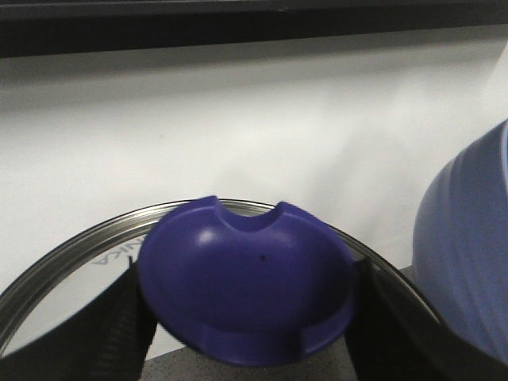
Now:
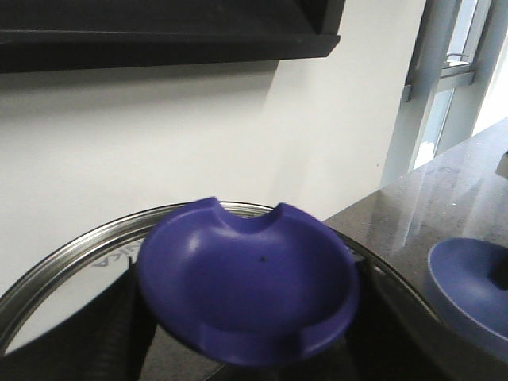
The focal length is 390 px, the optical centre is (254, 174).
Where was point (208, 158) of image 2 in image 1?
[418, 134]
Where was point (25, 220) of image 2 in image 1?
[255, 177]
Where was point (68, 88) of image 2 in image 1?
[303, 58]
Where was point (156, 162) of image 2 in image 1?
[367, 134]
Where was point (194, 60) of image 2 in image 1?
[436, 24]
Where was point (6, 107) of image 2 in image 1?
[255, 75]
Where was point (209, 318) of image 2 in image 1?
on the gripper
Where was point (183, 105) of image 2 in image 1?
[402, 77]
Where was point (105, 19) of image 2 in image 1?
out of view
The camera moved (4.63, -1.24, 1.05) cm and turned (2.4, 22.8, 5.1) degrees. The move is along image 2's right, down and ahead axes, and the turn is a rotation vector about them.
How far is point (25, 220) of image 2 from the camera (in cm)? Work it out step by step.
Match in image 1: (255, 177)
Lens distortion: small
Without the rotation = (255, 177) rotated by (-2.4, -22.8, -5.1) degrees = (92, 202)
Shift in x = 92 - 25 = 67 px
Pixels from centre = 92 - 254 = -162 px
Depth = (focal length × move right - pixels from centre × move ahead) / shift = (390 × 4.63 - (-162) × 1.05) / 67 = (1805.7 - (-170.1)) / 67 = 1975.8 / 67 = 29.5 cm
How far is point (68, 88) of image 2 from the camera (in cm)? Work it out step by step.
Match in image 1: (303, 58)
Lens distortion: small
Without the rotation = (303, 58) rotated by (-2.4, -22.8, -5.1) degrees = (135, 75)
Shift in x = 135 - 68 = 67 px
Pixels from centre = 135 - 254 = -119 px
Depth = (focal length × move right - pixels from centre × move ahead) / shift = (390 × 4.63 - (-119) × 1.05) / 67 = (1805.7 - (-124.95)) / 67 = 1930.65 / 67 = 28.8 cm
